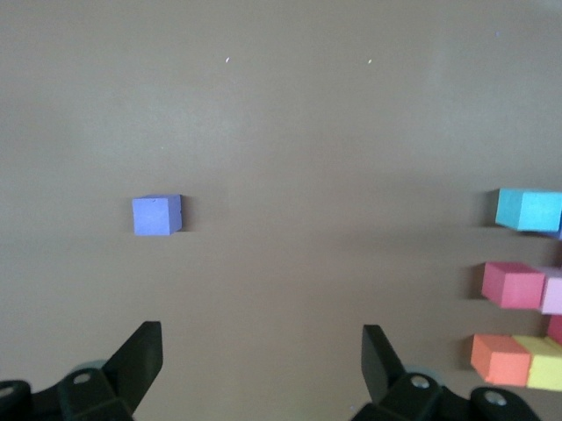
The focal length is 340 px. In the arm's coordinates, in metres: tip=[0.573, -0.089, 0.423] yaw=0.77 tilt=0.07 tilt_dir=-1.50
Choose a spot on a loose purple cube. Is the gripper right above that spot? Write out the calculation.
Loose purple cube: pixel (158, 215)
Where the gripper would land: (289, 215)
Gap right in the image ≈ -0.205 m
Gap up in the image ≈ 0.011 m
Image right, in the arm's axes = (cos(yaw), sin(yaw)) = (cos(0.77), sin(0.77)) = (0.718, 0.696)
Image up, in the arm's axes = (-sin(yaw), cos(yaw)) = (-0.696, 0.718)
Move = gap right × image right + gap up × image up = -0.205 × (0.718, 0.696) + 0.011 × (-0.696, 0.718) = (-0.155, -0.135) m
New position = tip + move = (0.573, -0.089) + (-0.155, -0.135) = (0.418, -0.224) m
Distance to move = √((-0.155)² + (-0.135)²) = 0.206 m
Lined up (within 0.02 m)? 0.206 ≥ 0.02, so no
